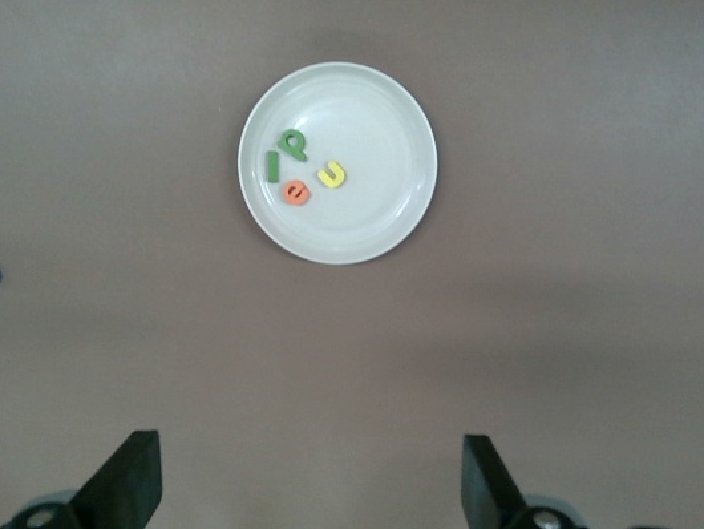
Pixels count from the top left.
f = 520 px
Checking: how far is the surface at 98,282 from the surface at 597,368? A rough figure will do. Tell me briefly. It's about 56 centimetres.
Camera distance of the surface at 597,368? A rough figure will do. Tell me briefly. 58 centimetres or so.
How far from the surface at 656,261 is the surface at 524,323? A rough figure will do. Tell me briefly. Looks like 16 centimetres.
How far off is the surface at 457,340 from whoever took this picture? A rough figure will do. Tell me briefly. Approximately 57 centimetres.
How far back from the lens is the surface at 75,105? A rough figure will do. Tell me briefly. Looks like 52 centimetres.
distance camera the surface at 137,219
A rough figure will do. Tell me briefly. About 55 centimetres from the camera.
